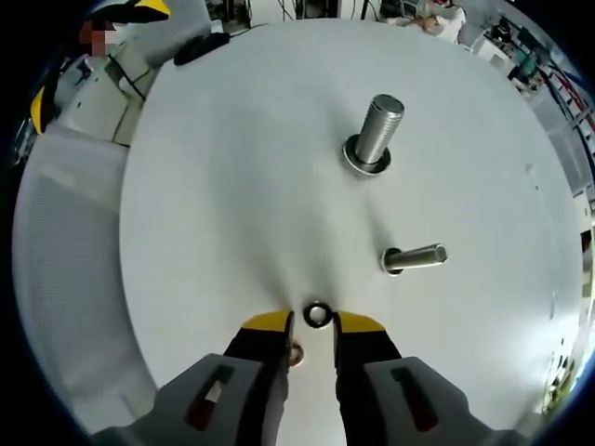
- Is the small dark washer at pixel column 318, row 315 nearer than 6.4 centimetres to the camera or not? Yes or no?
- no
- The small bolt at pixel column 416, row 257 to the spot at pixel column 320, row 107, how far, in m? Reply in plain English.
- Straight-line distance, the small bolt at pixel column 416, row 257 to the spot at pixel column 320, row 107: 0.156 metres.
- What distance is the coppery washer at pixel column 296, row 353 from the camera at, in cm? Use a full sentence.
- In this image, the depth of the coppery washer at pixel column 296, row 353 is roughly 11.7 centimetres.
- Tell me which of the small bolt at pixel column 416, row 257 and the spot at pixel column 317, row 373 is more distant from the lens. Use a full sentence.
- In this photo, of the small bolt at pixel column 416, row 257 and the spot at pixel column 317, row 373, the more distant one is the spot at pixel column 317, row 373.
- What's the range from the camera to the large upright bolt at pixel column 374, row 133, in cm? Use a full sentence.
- The camera sees the large upright bolt at pixel column 374, row 133 at a depth of 10.2 centimetres.
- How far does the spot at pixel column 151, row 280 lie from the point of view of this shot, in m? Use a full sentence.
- In camera coordinates, the spot at pixel column 151, row 280 has a depth of 0.129 metres.
